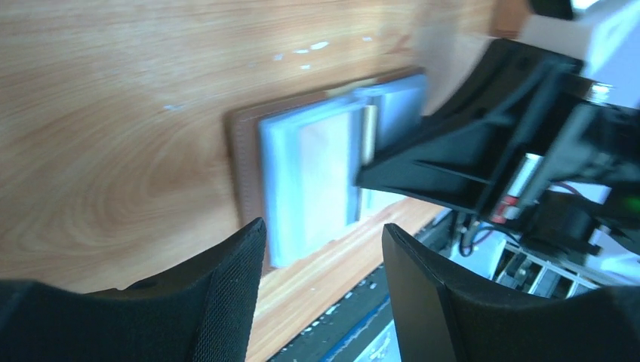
Query: If the gripper were to line up with the leather cover @ 245,118, would it shift left or right?
Result: left
Query: Is the leather cover @ 245,118 still farther away than 3 inches along the line the tool tip is pointing? Reply YES or NO.
Result: NO
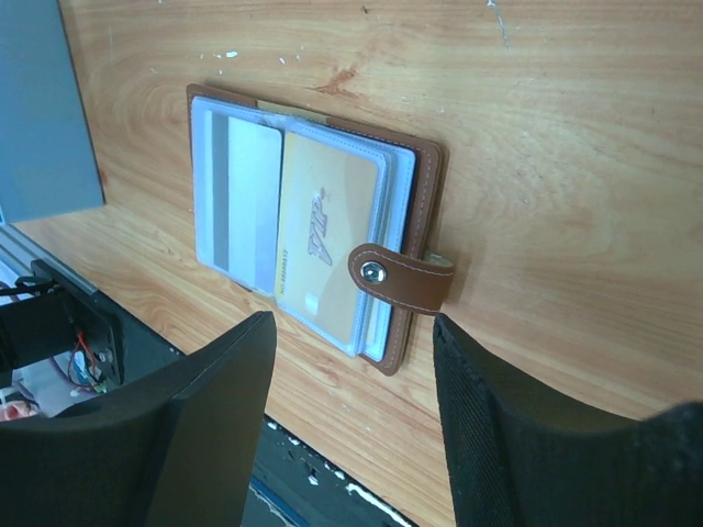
Query: If the gripper were to line up with the gold card @ 328,176, would it shift left or right?
Result: left
Query: Is the gold card @ 328,176 still farther away than 1 inch along the line the tool tip is pointing? Reply YES or NO.
Result: YES
